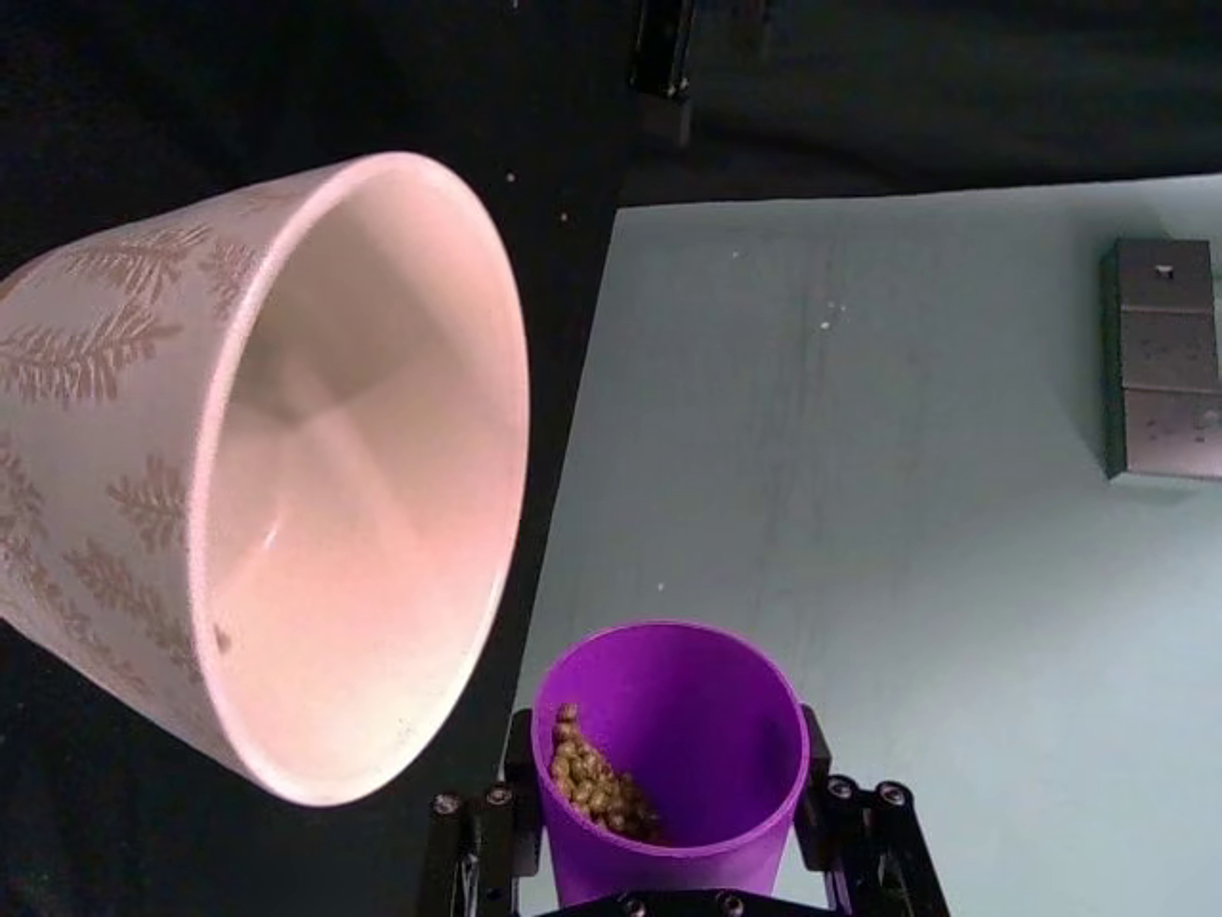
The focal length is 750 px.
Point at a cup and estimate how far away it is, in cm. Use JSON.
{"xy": [264, 381], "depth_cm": 20.7}
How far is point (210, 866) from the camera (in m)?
0.24
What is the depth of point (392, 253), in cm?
18.4
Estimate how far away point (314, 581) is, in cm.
21.0
